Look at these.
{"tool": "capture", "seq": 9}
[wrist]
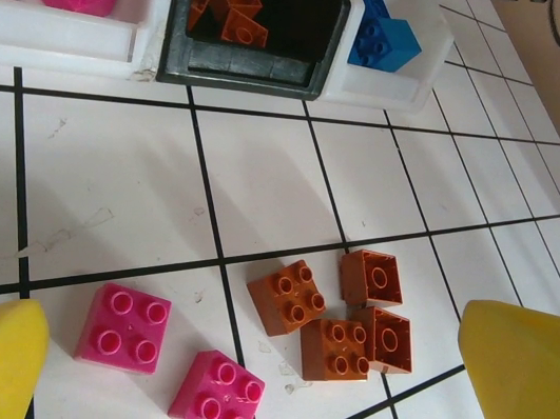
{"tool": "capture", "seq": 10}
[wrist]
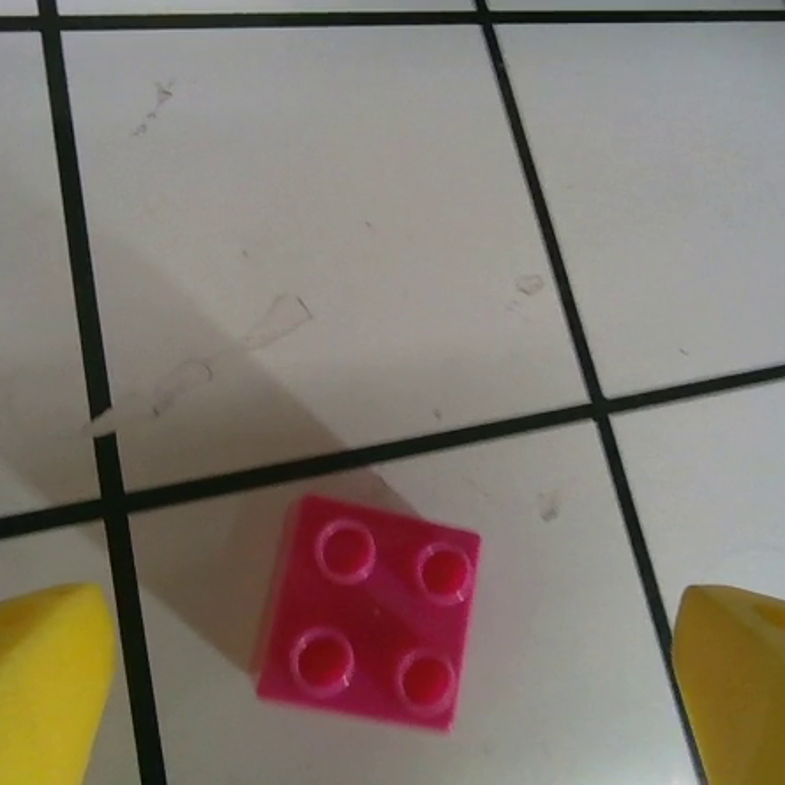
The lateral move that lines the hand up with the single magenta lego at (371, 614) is 0.3 centimeters to the left.
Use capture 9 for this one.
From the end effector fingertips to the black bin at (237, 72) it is 18.4 centimeters.
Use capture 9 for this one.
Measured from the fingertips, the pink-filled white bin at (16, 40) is 16.7 centimeters away.
